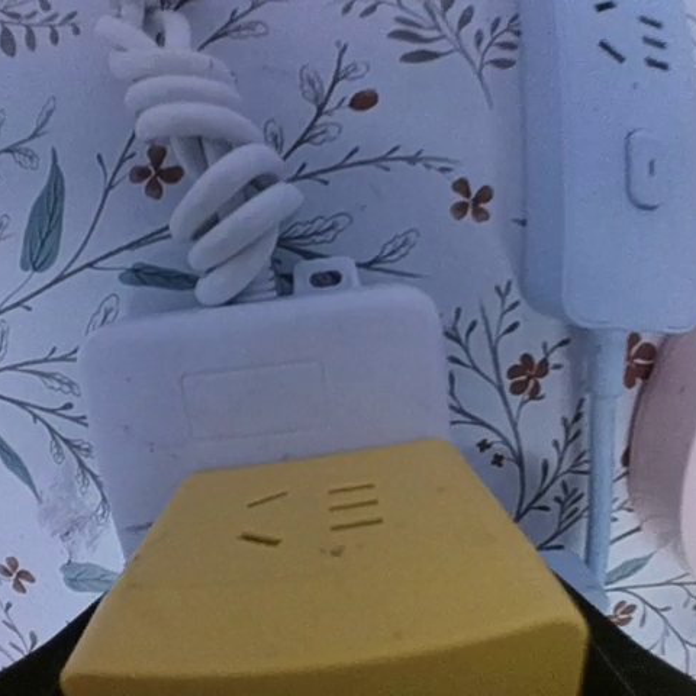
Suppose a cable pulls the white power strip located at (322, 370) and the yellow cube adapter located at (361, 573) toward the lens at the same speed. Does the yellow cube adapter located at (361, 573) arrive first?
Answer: yes
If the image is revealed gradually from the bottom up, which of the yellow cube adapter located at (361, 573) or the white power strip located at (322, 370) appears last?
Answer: the white power strip
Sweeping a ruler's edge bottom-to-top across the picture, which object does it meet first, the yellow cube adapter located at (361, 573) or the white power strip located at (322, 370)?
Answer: the yellow cube adapter
